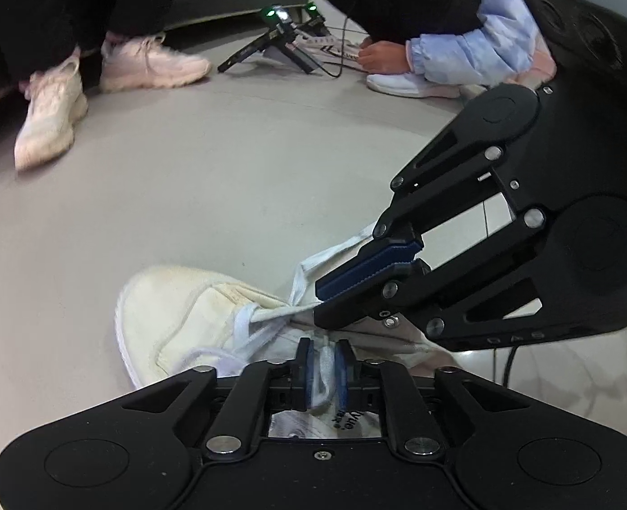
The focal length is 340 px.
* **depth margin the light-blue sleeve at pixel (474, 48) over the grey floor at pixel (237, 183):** 18.7 cm
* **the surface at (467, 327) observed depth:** 9.9 cm
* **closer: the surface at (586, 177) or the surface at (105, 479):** The surface at (105, 479)
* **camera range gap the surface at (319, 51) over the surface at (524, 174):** 60.0 cm
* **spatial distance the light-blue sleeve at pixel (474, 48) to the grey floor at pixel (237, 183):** 54.7 cm
